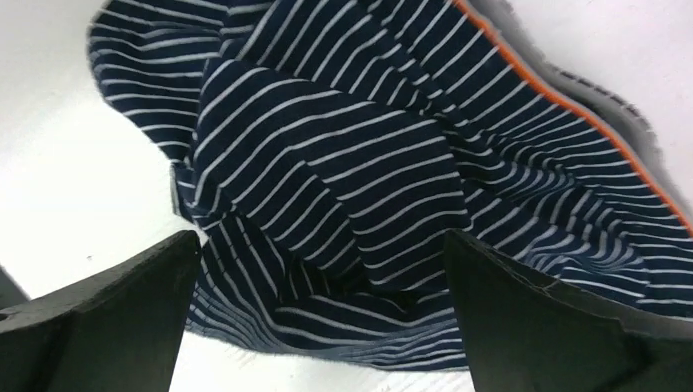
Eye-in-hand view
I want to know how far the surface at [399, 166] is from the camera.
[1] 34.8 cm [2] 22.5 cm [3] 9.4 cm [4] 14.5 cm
[4]
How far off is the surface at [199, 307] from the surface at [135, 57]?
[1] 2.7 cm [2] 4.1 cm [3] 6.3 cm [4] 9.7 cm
[4]
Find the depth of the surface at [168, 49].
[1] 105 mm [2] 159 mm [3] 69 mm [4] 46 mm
[2]
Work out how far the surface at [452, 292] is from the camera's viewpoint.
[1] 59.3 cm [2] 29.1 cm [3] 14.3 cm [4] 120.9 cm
[3]
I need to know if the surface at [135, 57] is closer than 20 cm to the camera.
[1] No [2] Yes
[2]
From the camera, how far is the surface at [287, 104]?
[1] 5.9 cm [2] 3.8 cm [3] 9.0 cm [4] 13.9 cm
[4]
